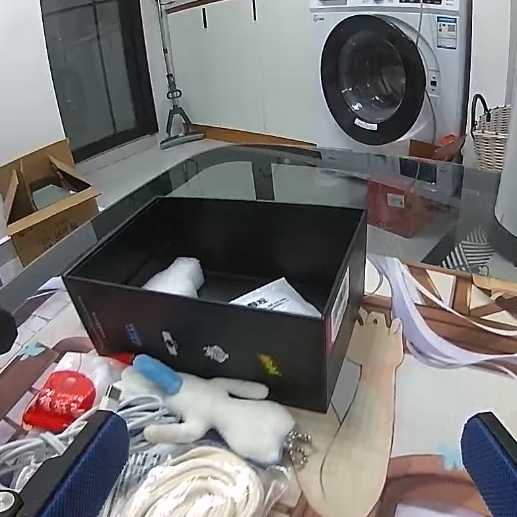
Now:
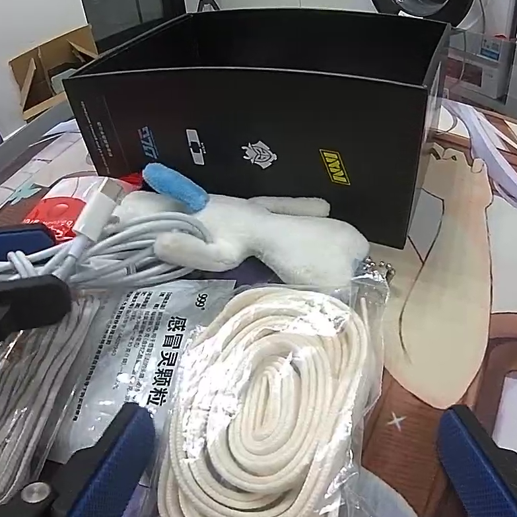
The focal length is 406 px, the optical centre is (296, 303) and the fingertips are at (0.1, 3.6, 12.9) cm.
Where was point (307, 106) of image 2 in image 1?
[246, 329]
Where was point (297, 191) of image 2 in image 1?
[245, 376]
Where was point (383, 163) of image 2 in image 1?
[302, 364]
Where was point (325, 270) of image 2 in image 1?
[258, 446]
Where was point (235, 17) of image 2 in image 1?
[196, 204]
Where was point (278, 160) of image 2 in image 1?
[229, 358]
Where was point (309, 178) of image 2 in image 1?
[253, 370]
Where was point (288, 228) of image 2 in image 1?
[236, 412]
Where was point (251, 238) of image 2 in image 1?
[211, 418]
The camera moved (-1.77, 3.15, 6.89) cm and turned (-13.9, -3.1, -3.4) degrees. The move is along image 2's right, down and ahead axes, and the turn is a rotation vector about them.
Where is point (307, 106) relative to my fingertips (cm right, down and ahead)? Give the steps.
Match in image 1: (246, 329)
Lens distortion: too large to triangulate
Depth ≈ 13.2 cm
Right of the camera ≈ 0.4 cm
Down from the camera ≈ -7.0 cm
Offset = (right, down, depth) - fingertips = (0.4, -7.0, 13.2) - (0.1, 3.6, 12.9) = (0.3, -10.6, 0.3) cm
Is that point where the fingertips would close? no
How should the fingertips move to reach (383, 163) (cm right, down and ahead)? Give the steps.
Match in image 1: (302, 364)
Lens distortion: too large to triangulate
Depth ≈ 13.8 cm
Right of the camera ≈ 3.2 cm
Down from the camera ≈ -5.1 cm
Offset = (right, down, depth) - fingertips = (3.2, -5.1, 13.8) - (0.1, 3.6, 12.9) = (3.1, -8.7, 0.9) cm
Is that point where the fingertips would close? no
